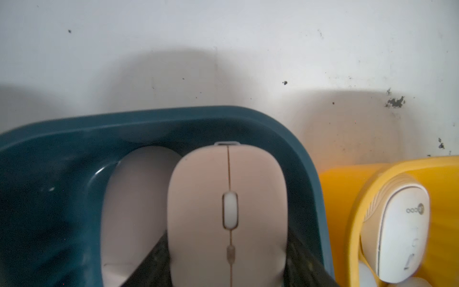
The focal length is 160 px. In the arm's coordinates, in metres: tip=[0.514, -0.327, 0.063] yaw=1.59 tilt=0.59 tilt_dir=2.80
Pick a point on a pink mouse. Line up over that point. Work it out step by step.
Pink mouse: pixel (227, 211)
Spot straight below the gripper: (228, 231)
Offset right in the image ~ -0.007 m
Offset up in the image ~ 0.020 m
Image right, in the arm's axes = (cos(yaw), sin(yaw)) = (cos(1.59), sin(1.59)) = (-0.019, 1.000)
Image up, in the arm's axes = (-sin(yaw), cos(yaw)) = (-1.000, -0.019)
Move = offset right * image right + offset up * image up = -0.007 * (-0.019, 1.000) + 0.020 * (-1.000, -0.019) = (-0.020, -0.007) m
New position = tip + move = (0.514, -0.327) + (-0.020, -0.007) = (0.494, -0.334) m
Length of the move = sqrt((-0.020)**2 + (-0.007)**2) = 0.021 m
Lined up already (within 0.02 m)? 0.021 >= 0.02, so no
